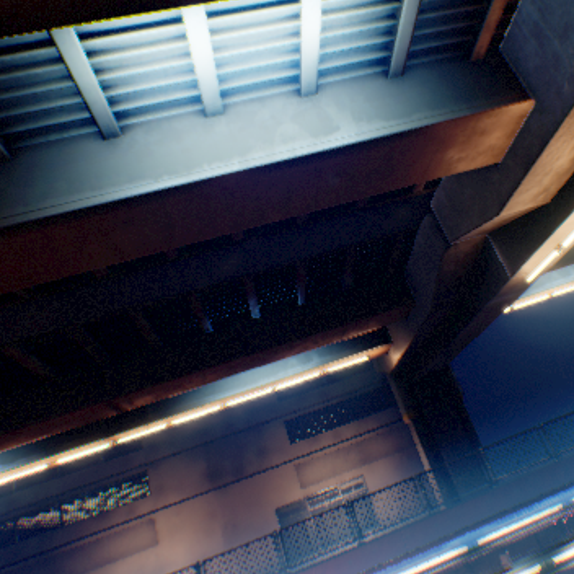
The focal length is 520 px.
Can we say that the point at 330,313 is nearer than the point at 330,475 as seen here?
Yes

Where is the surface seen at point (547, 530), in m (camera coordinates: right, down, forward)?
(8.59, 7.89, 17.43)

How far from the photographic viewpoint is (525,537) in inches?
685

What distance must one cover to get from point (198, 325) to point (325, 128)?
11.8 m

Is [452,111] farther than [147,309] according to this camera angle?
No

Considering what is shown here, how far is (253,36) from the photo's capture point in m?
8.20

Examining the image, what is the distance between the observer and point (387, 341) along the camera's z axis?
2472 cm

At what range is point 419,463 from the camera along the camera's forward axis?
3797cm

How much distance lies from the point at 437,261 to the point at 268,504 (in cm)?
2662

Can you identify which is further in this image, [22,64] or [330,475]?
[330,475]

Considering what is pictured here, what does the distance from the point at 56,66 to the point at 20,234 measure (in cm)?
272

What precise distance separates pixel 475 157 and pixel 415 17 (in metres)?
3.62

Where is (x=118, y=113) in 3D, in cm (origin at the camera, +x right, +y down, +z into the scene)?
(-287, -303, 902)

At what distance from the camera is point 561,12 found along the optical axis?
7.78m

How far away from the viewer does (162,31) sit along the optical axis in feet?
24.8

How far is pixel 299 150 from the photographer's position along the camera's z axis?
889 cm

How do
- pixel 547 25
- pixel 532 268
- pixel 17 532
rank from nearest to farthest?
pixel 547 25 → pixel 532 268 → pixel 17 532

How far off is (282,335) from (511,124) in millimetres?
11619

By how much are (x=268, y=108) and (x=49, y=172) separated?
3785mm

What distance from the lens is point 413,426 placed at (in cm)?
2824

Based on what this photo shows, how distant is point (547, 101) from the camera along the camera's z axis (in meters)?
8.86

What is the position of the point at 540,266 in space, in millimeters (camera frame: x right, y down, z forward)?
(7408, -621, 14566)

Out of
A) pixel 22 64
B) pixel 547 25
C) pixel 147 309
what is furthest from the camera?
pixel 147 309
